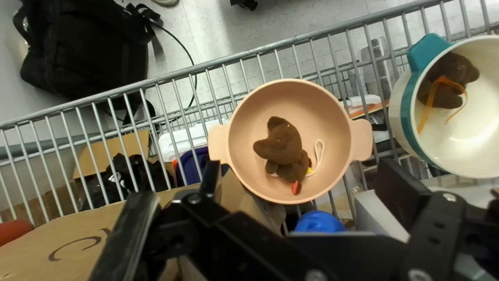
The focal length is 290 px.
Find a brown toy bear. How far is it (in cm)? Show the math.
Pixel: (278, 148)
Edge pixels: (269, 173), (299, 136)
Apparent span = √((299 - 269)² + (173 - 136)²) = 48 px
True span ≈ 4.6 cm
Distance from the camera = focal length × true span / apparent span = 290 × 4.6 / 48 = 27.8 cm
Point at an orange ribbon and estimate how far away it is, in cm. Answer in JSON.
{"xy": [444, 80], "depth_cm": 27.4}
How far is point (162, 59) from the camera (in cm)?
102.7
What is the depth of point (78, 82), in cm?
68.9
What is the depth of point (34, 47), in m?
0.670
